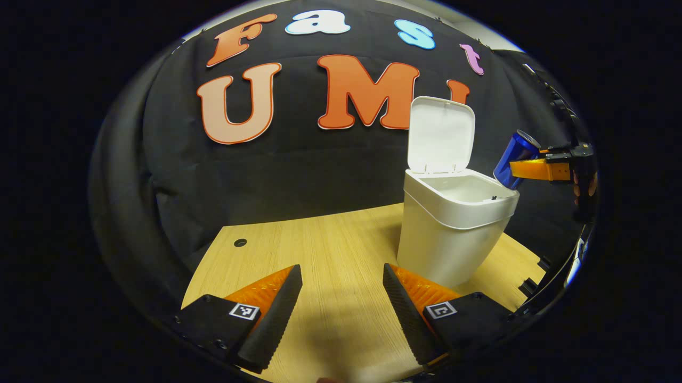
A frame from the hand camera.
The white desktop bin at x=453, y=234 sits twenty-one centimetres from the camera.
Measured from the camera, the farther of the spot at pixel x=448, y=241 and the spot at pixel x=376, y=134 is the spot at pixel x=376, y=134.
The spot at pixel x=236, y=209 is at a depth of fifty-six centimetres.
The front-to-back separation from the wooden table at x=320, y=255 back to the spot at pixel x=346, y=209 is eighteen centimetres.
